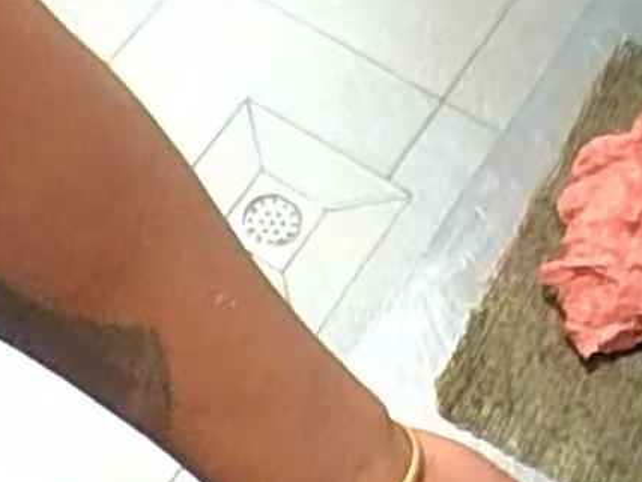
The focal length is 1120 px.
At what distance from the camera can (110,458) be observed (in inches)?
47.49

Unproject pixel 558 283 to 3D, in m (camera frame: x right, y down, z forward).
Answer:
(0.093, 0.016, 0.447)

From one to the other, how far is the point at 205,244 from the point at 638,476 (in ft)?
0.667

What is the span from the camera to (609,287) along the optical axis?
0.438 metres

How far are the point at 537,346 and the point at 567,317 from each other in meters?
0.017

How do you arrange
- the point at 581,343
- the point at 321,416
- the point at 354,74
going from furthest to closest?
the point at 354,74 → the point at 581,343 → the point at 321,416

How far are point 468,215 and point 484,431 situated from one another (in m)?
0.094

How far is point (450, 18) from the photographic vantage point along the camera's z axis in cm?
148.7

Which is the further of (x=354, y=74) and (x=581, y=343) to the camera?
(x=354, y=74)

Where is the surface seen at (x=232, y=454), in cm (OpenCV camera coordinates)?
(-2.7, 6.4, 34.1)

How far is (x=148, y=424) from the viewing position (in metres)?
0.344

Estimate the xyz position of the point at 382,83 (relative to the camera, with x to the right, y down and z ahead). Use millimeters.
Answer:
(80, -207, 1464)

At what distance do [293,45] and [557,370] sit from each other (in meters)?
1.115

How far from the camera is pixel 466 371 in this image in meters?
0.440

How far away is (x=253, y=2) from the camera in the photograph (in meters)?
1.533

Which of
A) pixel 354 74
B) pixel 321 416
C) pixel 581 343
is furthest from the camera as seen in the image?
pixel 354 74

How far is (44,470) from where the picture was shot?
1.208 meters

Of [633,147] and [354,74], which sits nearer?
[633,147]

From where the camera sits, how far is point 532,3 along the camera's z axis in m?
1.472

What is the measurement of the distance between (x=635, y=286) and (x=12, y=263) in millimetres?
250

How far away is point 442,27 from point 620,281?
3.597 feet

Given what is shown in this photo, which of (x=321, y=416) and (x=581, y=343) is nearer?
(x=321, y=416)

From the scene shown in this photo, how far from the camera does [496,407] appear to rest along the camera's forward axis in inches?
17.23
